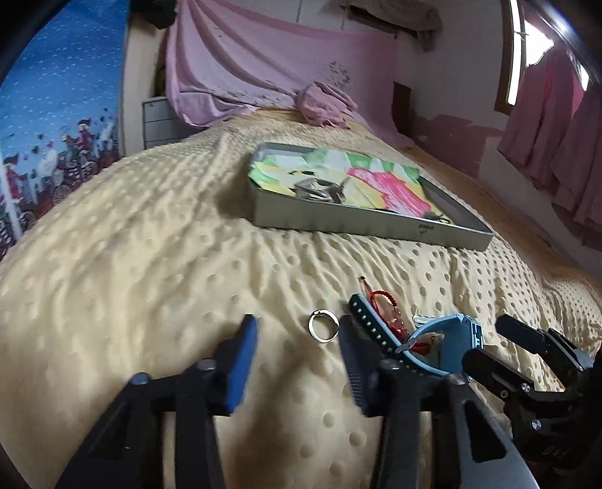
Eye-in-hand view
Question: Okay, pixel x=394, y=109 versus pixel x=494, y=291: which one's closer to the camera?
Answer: pixel x=494, y=291

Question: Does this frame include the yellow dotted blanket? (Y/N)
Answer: Y

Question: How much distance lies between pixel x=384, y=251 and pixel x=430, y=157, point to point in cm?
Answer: 140.2 cm

